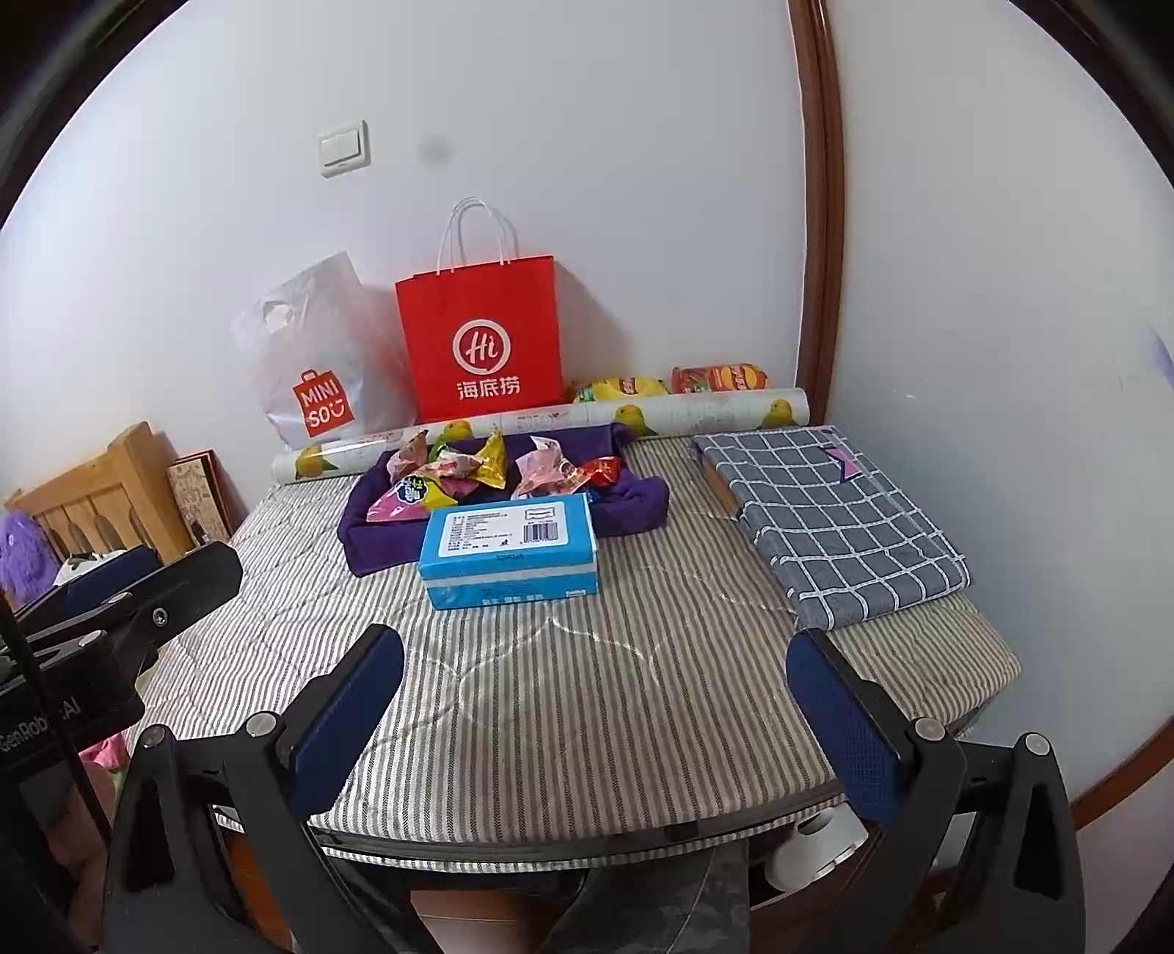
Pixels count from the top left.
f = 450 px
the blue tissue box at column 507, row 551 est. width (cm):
9.7
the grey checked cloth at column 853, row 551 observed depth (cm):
40.2
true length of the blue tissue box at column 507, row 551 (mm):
154
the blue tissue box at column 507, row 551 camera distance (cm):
37.5
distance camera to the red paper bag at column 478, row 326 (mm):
592
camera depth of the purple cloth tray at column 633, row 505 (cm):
46.3
